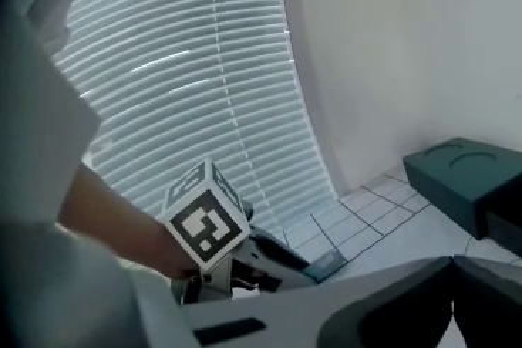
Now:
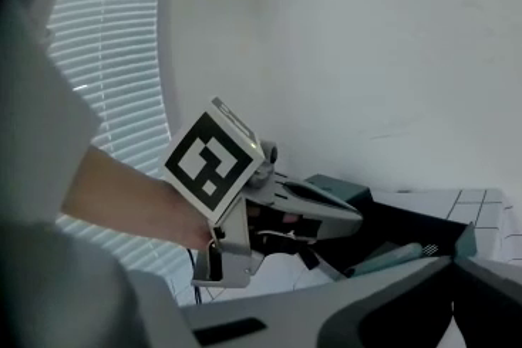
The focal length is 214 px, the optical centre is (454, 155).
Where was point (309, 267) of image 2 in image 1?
[478, 237]
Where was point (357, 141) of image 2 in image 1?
[510, 107]
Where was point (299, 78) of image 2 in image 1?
[444, 36]
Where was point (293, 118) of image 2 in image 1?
[431, 77]
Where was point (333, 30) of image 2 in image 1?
out of view
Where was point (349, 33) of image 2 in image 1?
out of view
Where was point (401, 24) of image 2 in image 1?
out of view
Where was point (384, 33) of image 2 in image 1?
out of view
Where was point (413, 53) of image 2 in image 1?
out of view
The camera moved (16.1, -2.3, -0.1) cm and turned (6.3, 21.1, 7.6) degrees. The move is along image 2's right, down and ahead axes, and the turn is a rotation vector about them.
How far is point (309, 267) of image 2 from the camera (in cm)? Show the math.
Same point in image 1: (478, 237)
Lens distortion: too large to triangulate
Depth by eye ≈ 26.0 cm
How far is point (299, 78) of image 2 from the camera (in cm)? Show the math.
Same point in image 1: (444, 36)
Lens distortion: too large to triangulate
Depth by eye ≈ 45.8 cm
